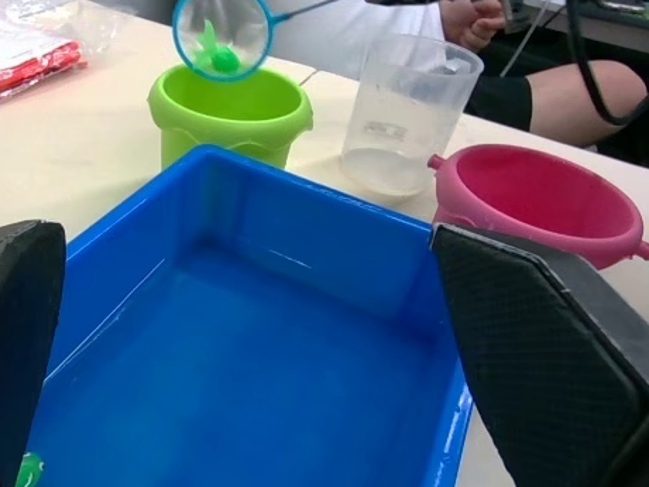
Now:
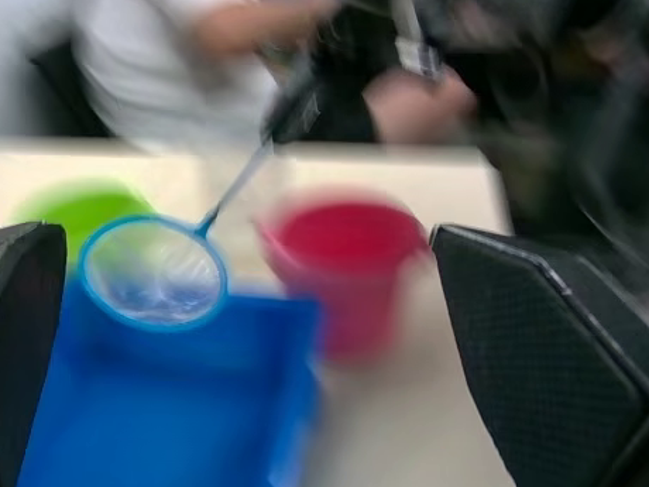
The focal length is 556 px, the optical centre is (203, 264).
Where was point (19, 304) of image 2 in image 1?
on the gripper
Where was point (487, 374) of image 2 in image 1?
on the gripper
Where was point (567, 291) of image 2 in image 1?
on the gripper
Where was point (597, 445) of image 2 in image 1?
on the gripper
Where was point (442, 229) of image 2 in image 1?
on the gripper
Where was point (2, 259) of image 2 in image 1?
on the gripper
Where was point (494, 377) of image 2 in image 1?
on the gripper
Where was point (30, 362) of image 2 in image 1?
on the gripper
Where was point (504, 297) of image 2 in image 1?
on the gripper
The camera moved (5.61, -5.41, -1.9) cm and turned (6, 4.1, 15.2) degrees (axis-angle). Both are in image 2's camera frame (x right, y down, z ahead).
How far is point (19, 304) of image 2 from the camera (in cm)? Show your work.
Same point in image 1: it moves with the camera, so can't triangulate
Estimated depth ≈ 7.2 cm
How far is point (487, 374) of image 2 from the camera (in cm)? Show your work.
Same point in image 1: it moves with the camera, so can't triangulate
Estimated depth ≈ 8.1 cm
